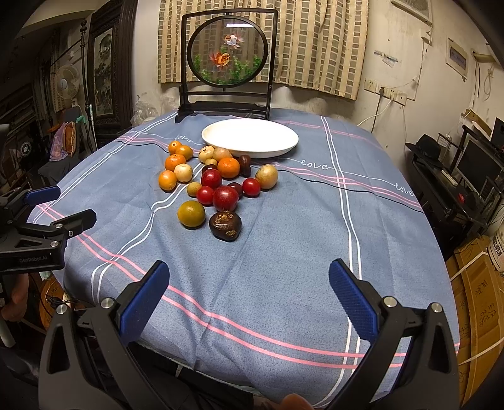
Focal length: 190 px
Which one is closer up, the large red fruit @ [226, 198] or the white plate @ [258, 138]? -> The large red fruit is closer.
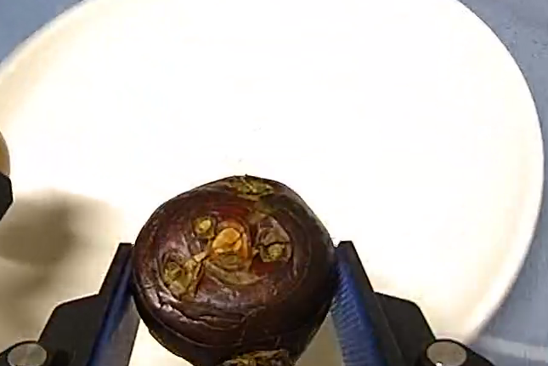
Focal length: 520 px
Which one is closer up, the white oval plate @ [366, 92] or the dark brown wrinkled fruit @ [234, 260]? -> The dark brown wrinkled fruit is closer.
